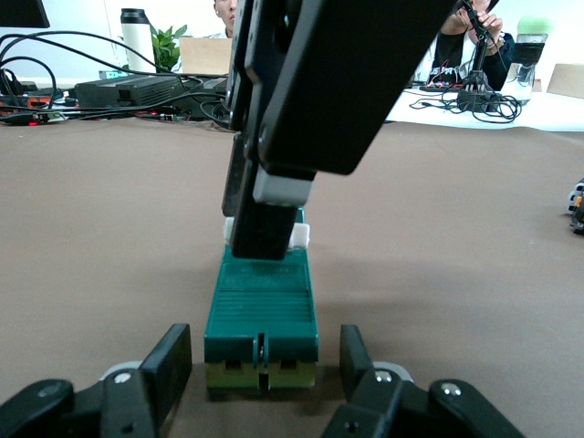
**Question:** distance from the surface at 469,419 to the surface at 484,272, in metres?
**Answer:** 0.151 metres.

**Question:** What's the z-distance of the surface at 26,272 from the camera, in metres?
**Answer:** 0.213 metres.

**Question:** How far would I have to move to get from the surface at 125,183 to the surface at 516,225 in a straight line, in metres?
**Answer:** 0.355 metres.

